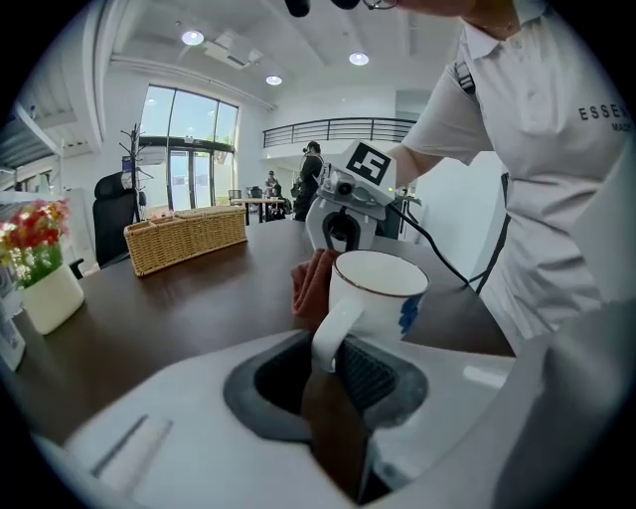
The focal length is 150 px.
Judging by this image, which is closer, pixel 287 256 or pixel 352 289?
pixel 352 289

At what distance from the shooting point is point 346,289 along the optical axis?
0.350ft

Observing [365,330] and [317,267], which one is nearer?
[365,330]

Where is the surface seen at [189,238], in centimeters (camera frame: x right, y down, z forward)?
(-29.2, -3.8, 27.4)

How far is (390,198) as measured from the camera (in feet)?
0.599

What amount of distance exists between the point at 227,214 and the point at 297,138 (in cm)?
584.0

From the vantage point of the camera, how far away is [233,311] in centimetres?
17.4

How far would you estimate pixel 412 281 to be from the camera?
12.1 centimetres

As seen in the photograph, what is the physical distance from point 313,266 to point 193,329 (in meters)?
0.163

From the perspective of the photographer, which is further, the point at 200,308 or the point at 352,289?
the point at 200,308

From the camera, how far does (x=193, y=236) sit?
0.925ft

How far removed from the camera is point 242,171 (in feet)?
15.822

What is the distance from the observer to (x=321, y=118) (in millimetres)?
3953

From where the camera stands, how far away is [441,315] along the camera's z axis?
19.0 cm

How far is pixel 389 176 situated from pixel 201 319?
31.0cm

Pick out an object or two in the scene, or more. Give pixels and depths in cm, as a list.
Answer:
- mug [375, 296]: 9.9 cm
- cloth [311, 283]: 13.0 cm

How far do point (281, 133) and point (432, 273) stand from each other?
6.582 metres

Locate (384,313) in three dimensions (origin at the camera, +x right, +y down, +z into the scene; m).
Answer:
(0.048, 0.043, 0.100)
